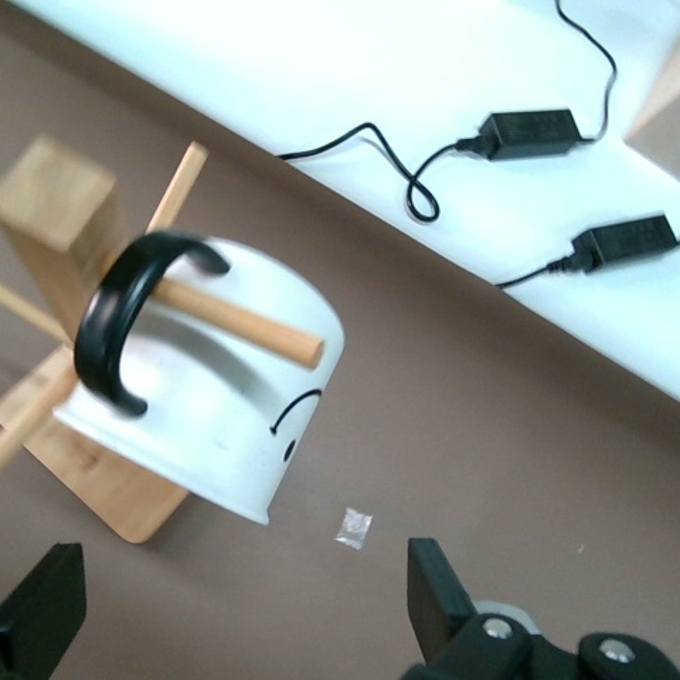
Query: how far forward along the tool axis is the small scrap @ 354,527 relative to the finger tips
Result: 292 mm
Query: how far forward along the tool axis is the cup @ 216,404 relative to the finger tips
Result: 27 mm
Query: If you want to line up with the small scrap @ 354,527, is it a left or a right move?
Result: right
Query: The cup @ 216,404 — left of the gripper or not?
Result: yes
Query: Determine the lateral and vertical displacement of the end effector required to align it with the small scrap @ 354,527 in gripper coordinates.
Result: right 70 mm and down 118 mm
